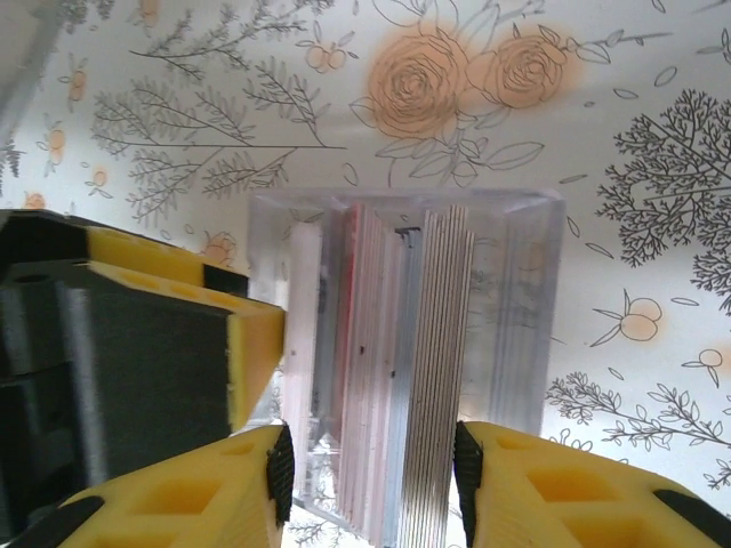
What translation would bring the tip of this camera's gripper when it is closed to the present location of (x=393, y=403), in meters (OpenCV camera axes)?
(0.005, 0.000, 0.028)

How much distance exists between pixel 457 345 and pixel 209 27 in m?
0.199

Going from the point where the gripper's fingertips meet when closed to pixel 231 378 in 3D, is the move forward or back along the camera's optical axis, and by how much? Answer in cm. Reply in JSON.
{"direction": "forward", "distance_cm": 2.4}

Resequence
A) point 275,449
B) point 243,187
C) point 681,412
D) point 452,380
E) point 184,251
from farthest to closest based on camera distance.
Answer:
1. point 243,187
2. point 184,251
3. point 681,412
4. point 452,380
5. point 275,449

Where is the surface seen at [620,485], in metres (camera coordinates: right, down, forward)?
(0.036, 0.030, 0.063)

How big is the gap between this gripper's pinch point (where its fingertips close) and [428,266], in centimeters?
4.1

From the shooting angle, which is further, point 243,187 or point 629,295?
point 243,187

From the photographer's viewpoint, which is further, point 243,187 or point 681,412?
point 243,187

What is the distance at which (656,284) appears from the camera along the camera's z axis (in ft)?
0.488

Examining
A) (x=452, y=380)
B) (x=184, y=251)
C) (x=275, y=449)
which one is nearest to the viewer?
(x=275, y=449)

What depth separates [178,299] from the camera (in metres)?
0.110

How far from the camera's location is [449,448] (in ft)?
0.336

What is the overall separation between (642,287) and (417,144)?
97 millimetres

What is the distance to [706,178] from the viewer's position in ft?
0.468

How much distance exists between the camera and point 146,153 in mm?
230

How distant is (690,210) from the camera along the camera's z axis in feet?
0.474

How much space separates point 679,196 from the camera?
146 millimetres

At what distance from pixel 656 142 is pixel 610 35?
4.0 cm

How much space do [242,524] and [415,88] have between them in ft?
0.535

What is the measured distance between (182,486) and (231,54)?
199mm

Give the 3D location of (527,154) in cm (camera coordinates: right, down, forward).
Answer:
(5.8, -4.4, 16.3)

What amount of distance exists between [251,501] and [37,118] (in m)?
0.295

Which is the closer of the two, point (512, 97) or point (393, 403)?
point (393, 403)

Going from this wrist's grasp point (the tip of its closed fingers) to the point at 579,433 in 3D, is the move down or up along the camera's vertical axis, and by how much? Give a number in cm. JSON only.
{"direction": "down", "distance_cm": 2.2}

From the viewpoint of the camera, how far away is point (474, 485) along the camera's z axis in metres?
0.079

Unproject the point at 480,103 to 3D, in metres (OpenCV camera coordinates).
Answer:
(0.042, -0.064, 0.168)

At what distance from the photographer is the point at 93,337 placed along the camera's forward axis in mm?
96
